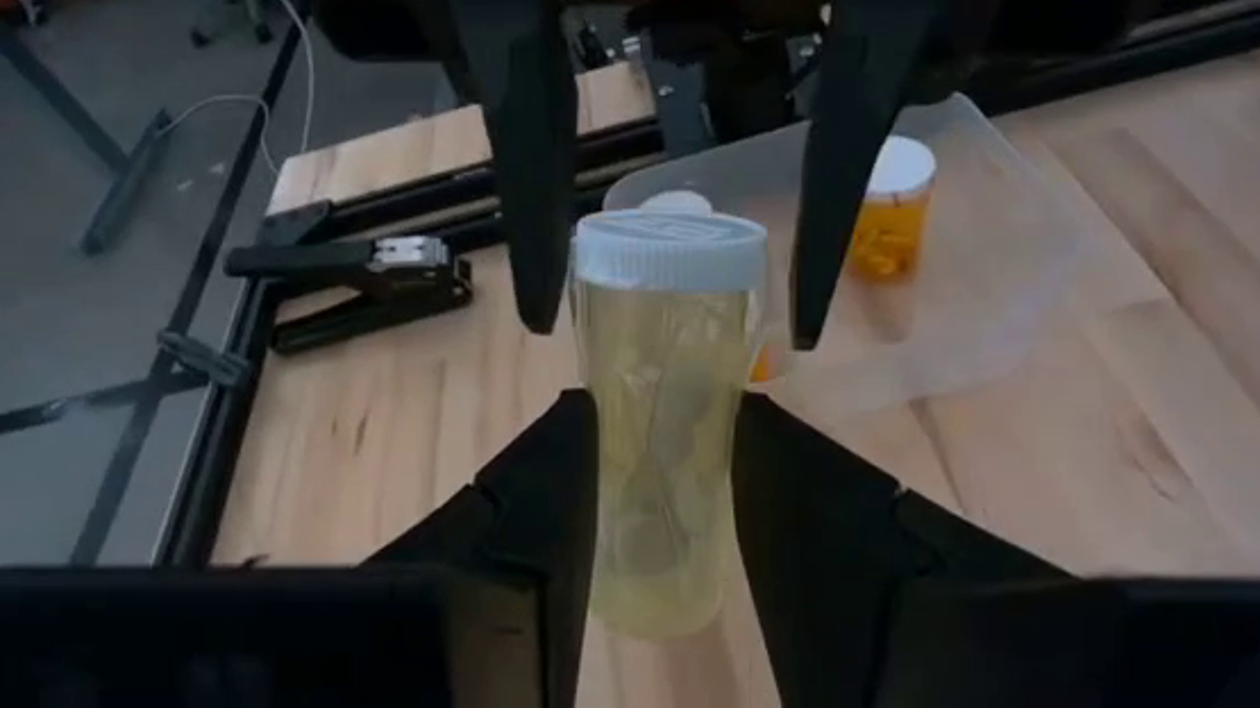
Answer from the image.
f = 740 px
What's the end-to-end length of the white cap seen at column 645, row 250, in centimeters? Just the number. 3
How far does the white cap seen at column 645, row 250 lie from the point of view of this shot, in centimeters? Just the number. 11
